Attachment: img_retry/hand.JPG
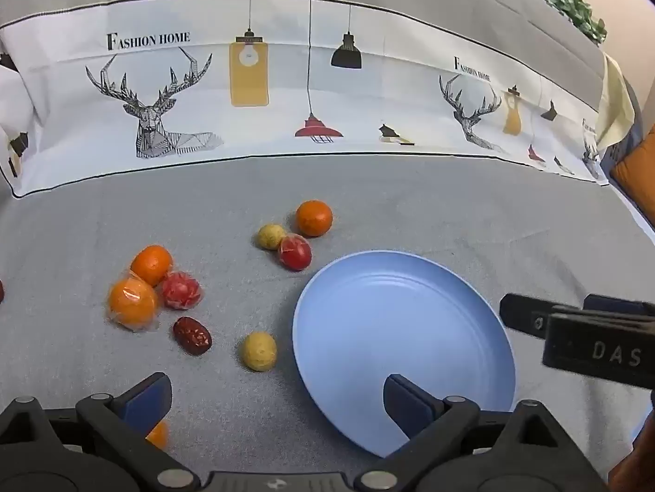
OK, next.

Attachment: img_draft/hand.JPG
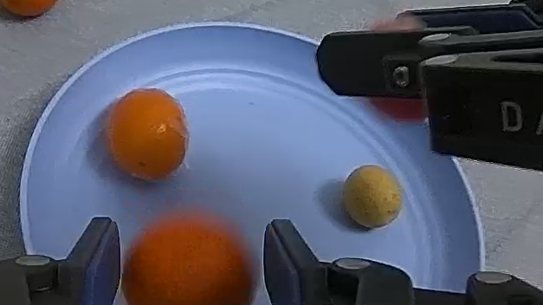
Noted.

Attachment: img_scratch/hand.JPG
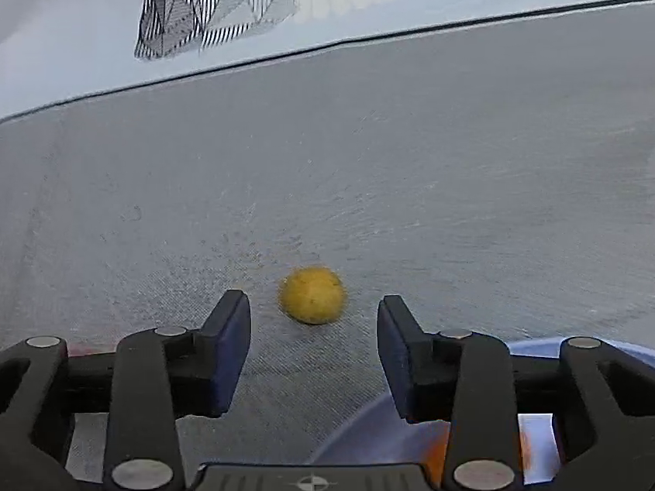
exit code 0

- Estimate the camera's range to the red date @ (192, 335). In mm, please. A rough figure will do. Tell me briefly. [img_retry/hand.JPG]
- It's about 253mm away.
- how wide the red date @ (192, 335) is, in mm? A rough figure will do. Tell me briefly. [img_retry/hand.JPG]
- About 34mm, judging by the image.
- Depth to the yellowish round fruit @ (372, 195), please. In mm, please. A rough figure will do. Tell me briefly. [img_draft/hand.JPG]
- The camera is 282mm from the yellowish round fruit @ (372, 195).
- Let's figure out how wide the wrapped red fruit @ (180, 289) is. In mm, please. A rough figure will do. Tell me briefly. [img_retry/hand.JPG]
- It measures about 36mm.
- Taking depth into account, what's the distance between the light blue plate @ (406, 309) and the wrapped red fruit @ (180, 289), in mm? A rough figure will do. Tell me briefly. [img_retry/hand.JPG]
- It's about 199mm.
